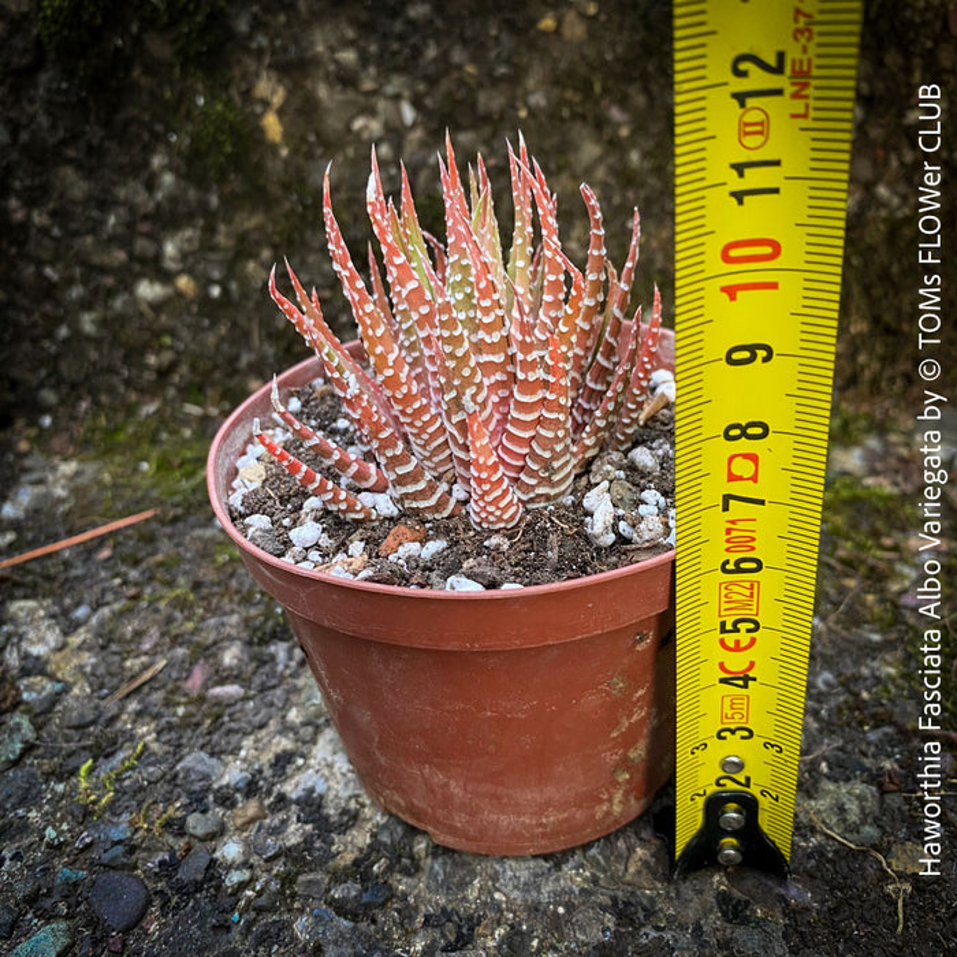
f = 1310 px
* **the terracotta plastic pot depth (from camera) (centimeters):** 17.4
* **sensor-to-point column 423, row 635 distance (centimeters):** 16.8
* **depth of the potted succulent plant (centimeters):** 17.3
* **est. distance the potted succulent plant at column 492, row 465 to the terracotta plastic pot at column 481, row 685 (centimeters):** 2.9
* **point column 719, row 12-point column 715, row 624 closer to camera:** point column 719, row 12
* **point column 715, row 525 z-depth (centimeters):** 16.5
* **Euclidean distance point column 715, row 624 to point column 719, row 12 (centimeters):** 7.6
